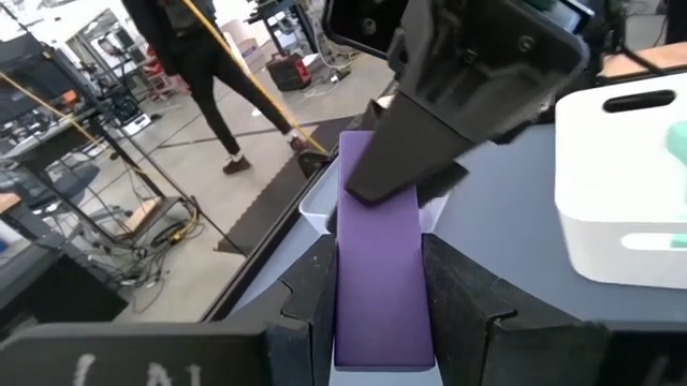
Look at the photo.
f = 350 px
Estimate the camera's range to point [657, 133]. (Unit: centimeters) It's roughly 34.2cm from the lens.
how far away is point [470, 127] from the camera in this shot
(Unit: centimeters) Looks like 10.3cm.
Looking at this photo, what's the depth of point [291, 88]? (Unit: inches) Looks like 164.5in.
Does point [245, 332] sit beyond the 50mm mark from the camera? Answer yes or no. no
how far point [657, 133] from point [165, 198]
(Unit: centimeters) 308.5cm
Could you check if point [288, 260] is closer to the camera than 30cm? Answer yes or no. no
